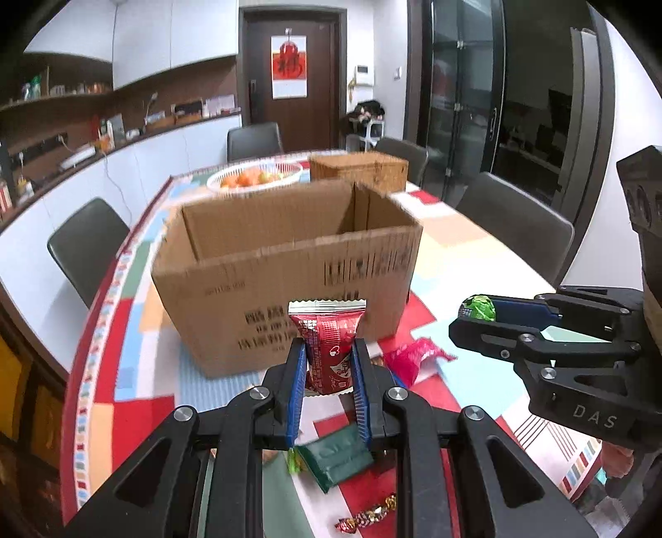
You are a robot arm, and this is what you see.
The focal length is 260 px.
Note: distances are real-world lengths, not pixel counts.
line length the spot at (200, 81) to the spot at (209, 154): 28.1 inches.
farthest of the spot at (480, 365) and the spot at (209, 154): The spot at (209, 154).
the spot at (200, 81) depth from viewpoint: 55.1 inches.
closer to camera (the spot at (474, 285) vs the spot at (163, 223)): The spot at (474, 285).
